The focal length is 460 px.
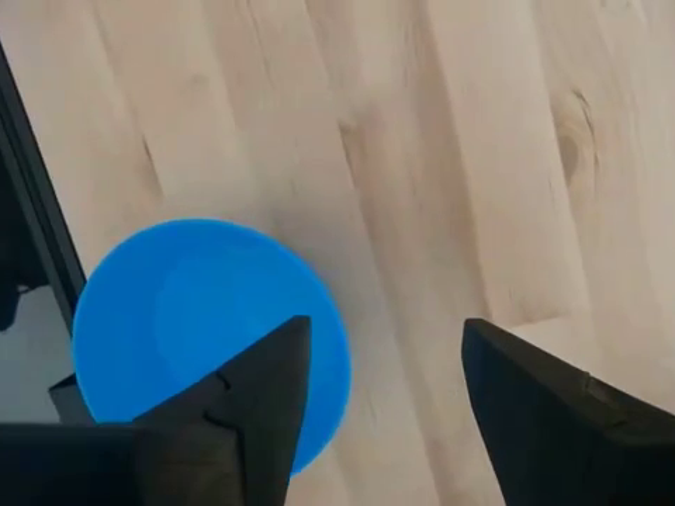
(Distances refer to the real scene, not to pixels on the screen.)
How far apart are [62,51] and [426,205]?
0.194m

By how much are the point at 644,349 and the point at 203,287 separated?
0.709ft

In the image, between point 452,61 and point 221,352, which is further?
point 221,352

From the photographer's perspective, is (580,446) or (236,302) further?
(236,302)

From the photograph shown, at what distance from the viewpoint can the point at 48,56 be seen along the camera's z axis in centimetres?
23.1

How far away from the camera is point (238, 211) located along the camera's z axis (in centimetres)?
22.9

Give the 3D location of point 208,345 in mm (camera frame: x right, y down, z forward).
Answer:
(-67, 48, 241)

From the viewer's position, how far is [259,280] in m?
0.228

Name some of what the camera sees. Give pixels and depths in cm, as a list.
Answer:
- light blue bowl (196,331): 24.1 cm

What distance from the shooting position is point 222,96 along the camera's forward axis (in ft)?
0.720

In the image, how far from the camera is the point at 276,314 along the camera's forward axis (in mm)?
231

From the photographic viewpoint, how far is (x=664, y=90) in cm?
18.9

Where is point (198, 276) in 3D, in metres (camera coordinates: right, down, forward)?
(-0.069, 0.012, 0.232)

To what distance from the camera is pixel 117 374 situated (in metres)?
0.211

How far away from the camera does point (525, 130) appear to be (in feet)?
0.658

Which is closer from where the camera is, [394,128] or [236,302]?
[394,128]

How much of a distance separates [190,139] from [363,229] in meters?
0.095

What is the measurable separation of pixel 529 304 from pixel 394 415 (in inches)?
3.48
